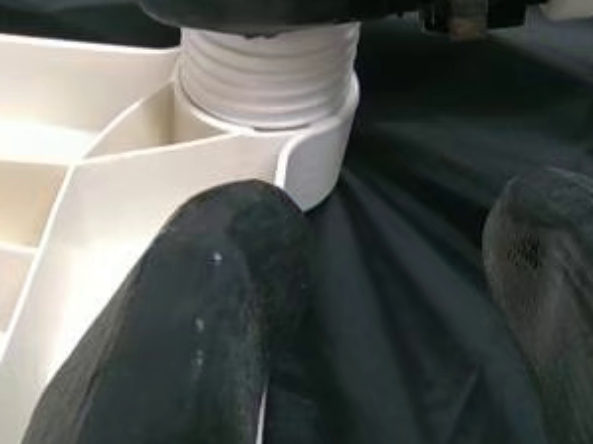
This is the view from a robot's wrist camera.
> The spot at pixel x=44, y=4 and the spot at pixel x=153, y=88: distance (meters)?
0.082 m
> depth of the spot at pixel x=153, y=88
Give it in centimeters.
25.5 cm
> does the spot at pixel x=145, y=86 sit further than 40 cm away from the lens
no
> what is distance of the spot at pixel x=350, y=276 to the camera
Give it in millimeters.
241 mm
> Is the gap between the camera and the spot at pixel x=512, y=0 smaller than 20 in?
yes
